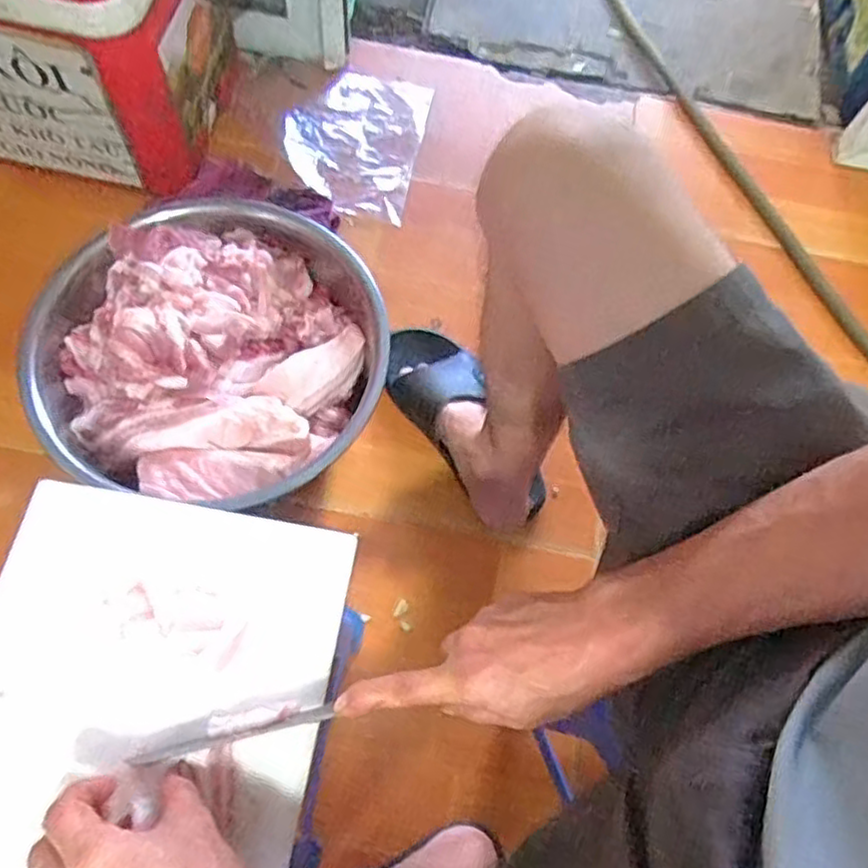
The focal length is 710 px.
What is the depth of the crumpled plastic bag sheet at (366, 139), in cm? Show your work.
Edge pixels: (371, 75), (338, 212)
Real size ≈ 20.1 cm
Apparent size = √((371 - 338)² + (212 - 75)²) = 141 px
Distance = focal length · real size / apparent size = 710 · 20.1 / 141 = 101.2 cm
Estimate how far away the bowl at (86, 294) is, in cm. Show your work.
Edge pixels: (18, 355), (389, 355)
Real size ≈ 41.0 cm
Apparent size = 389 - 18 = 371 px
Distance = focal length · real size / apparent size = 710 · 41.0 / 371 = 78.5 cm
